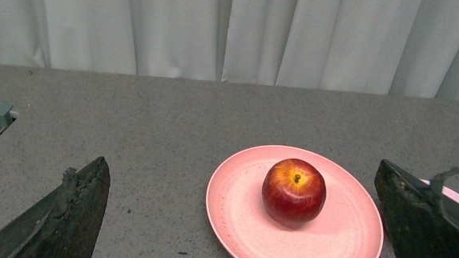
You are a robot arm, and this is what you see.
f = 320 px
The apple is approximately 2.9 inches in width.
